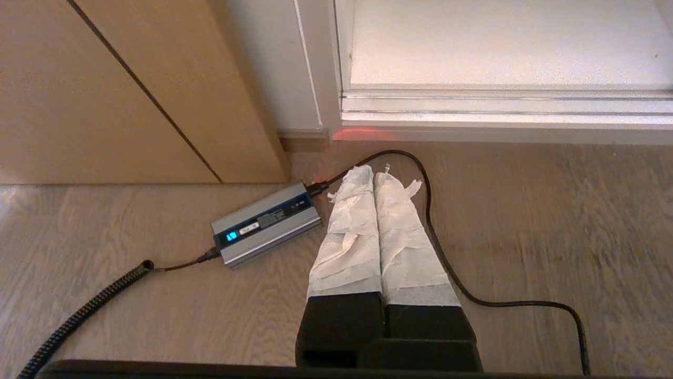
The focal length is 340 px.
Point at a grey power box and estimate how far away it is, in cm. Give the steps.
Location: (281, 216)
Edge pixels: (217, 247), (311, 202)
Size in the image = √((311 - 217)² + (247 - 202)²) = 104 px
True size ≈ 20.9 cm
Depth = focal length · true size / size in the image = 340 · 20.9 / 104 = 68.3 cm
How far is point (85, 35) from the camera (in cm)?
42.3
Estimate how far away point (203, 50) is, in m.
0.440
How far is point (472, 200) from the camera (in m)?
0.744
